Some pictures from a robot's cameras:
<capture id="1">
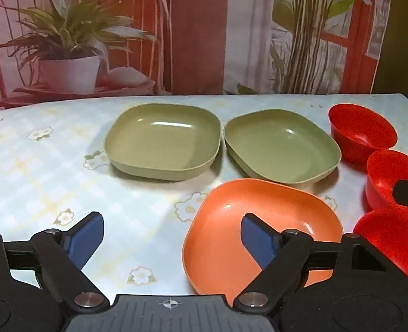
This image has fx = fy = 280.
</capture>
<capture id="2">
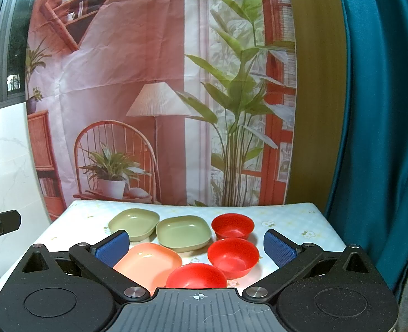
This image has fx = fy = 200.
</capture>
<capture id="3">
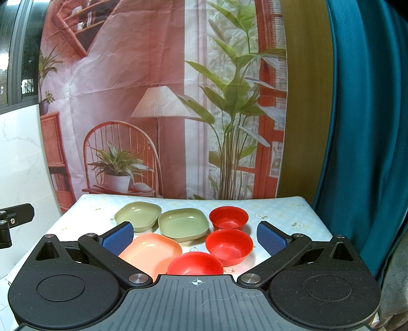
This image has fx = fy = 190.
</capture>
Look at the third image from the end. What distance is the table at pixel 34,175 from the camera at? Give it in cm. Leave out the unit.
32.7
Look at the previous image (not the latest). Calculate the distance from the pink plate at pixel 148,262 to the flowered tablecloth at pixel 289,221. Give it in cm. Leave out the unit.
45.7
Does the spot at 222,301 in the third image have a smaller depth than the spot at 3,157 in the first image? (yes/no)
Yes.
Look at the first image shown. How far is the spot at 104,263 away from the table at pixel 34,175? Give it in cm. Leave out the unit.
17.4
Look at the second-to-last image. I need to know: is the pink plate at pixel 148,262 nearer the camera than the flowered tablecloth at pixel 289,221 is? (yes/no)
Yes.
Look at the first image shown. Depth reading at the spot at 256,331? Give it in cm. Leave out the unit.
5.2
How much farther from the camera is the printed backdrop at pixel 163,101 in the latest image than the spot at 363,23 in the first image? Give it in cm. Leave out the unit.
19.6
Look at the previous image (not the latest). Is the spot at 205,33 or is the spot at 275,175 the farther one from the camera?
spot at 275,175
